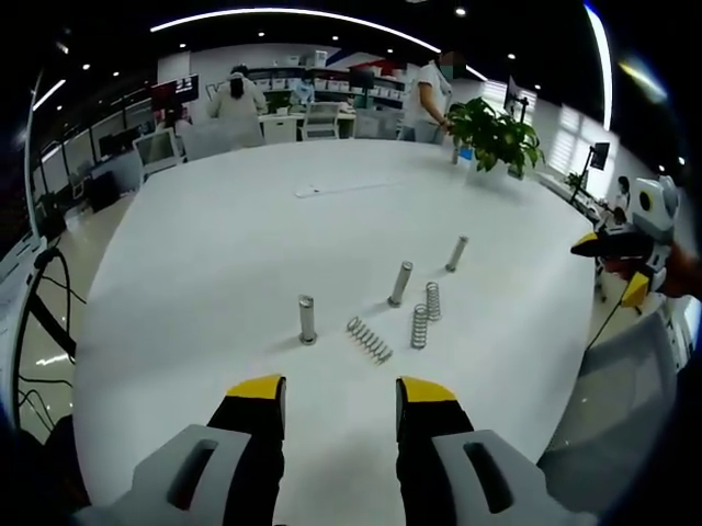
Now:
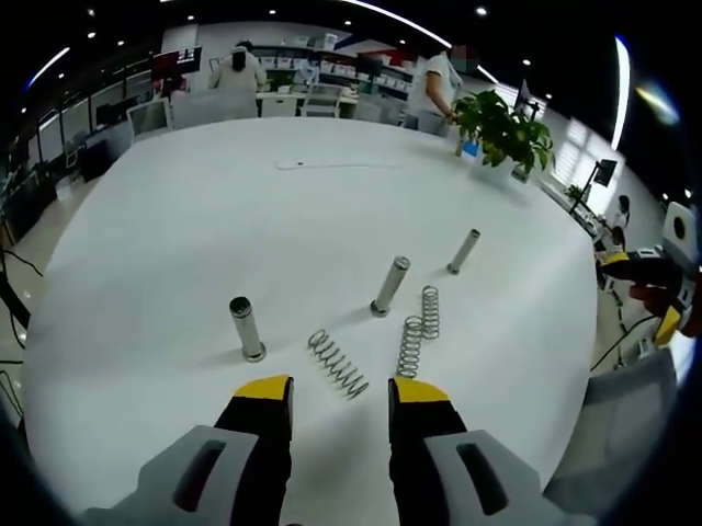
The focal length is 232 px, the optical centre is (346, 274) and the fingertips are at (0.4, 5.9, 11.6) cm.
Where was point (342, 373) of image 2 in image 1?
[373, 346]
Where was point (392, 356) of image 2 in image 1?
[406, 333]
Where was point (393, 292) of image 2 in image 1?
[403, 288]
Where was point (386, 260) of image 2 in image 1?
[396, 265]
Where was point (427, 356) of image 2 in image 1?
[432, 332]
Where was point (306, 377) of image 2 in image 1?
[348, 351]
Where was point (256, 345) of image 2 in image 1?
[311, 331]
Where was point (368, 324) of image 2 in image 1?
[387, 313]
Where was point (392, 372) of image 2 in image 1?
[407, 345]
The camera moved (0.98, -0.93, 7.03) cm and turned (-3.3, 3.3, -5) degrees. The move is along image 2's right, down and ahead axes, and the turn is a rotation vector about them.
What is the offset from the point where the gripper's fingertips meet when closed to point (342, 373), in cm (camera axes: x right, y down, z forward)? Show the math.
In image 1: (373, 346)
Lens distortion: too large to triangulate
Estimated depth ≈ 15.1 cm
Right of the camera ≈ -0.3 cm
Down from the camera ≈ 6.9 cm
Offset = (right, down, depth) - fingertips = (-0.3, 6.9, 15.1) - (0.4, 5.9, 11.6) = (-0.7, 1.0, 3.5) cm
Between the fingers? no
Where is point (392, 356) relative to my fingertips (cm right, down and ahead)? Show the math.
In image 1: (406, 333)
Lens distortion: small
Corrected for the turn = (406, 333) rotated by (3.3, -3.3, 5) degrees = (387, 323)
Shift in y = 323 - 356 = -33 px
Pixels from centre = 323 - 274 = 49 px
Depth = (focal length * move down - pixels from centre * move ahead) / shift = (232 * (-0.93) - 49 * 7.03) / (-33) = (-215.76 - 344.47) / (-33) = -560.23 / (-33) = 17.0 cm
Right of the camera ≈ 3.6 cm
Down from the camera ≈ 6.4 cm
Offset = (right, down, depth) - fingertips = (3.6, 6.4, 17.0) - (0.4, 5.9, 11.6) = (3.2, 0.5, 5.4) cm
Between the fingers? no
